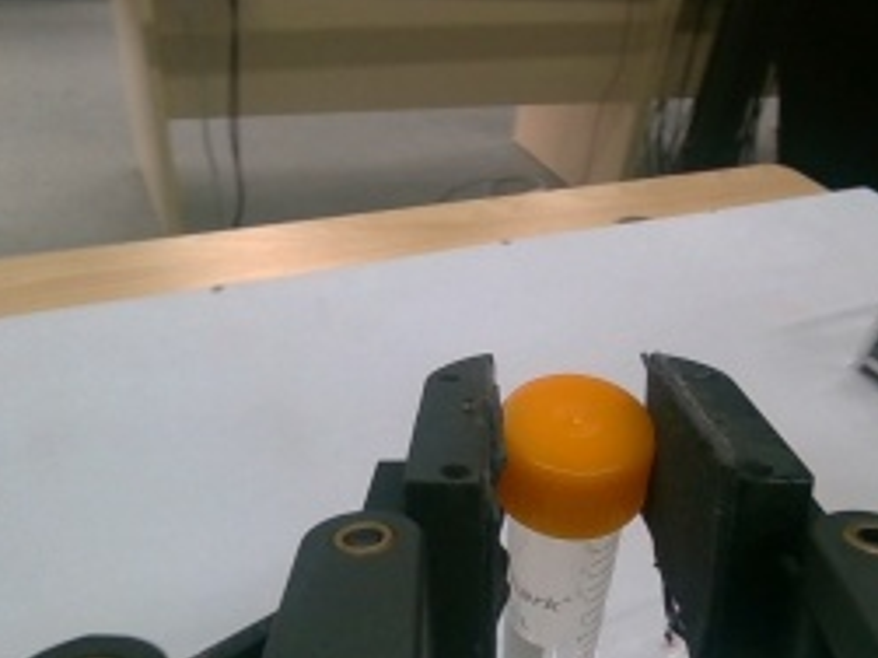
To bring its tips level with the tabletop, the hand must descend 185 mm.
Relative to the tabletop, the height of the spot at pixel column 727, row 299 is 0 mm.
